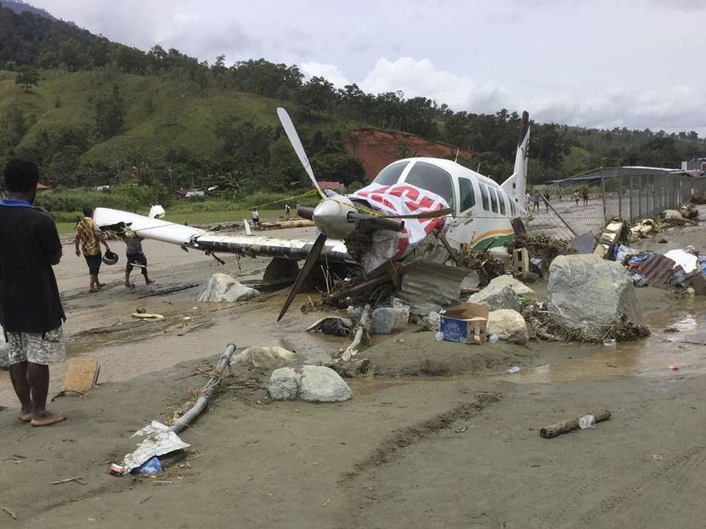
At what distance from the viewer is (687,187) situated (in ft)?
121

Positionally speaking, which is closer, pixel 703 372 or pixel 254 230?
pixel 703 372

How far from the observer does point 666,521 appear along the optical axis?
289 cm

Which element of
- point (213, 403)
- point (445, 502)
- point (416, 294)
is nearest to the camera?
point (445, 502)

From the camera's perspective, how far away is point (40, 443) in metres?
4.00

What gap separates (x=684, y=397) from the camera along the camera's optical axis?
4805 mm

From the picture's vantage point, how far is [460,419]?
4.59m

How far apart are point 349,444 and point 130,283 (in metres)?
11.5

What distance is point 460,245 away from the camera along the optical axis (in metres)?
10.7

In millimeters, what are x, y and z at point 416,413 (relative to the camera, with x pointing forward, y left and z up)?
(4654, -513, -1209)

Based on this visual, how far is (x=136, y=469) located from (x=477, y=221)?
347 inches

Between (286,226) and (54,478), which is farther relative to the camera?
(286,226)

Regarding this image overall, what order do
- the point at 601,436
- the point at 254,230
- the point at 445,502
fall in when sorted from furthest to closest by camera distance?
the point at 254,230, the point at 601,436, the point at 445,502

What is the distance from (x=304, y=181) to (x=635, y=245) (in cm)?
5328

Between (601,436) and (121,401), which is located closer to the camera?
(601,436)

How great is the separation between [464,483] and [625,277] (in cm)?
514

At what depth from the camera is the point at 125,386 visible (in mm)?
5499

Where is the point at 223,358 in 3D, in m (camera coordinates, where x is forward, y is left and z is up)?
(5.86, 1.32, -0.96)

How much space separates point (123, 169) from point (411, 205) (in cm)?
7268

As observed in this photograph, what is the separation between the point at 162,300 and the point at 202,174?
63174mm

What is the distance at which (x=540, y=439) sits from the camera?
160 inches

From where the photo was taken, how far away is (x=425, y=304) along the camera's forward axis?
884cm

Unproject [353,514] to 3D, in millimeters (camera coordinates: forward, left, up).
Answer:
(3078, -1, -1341)
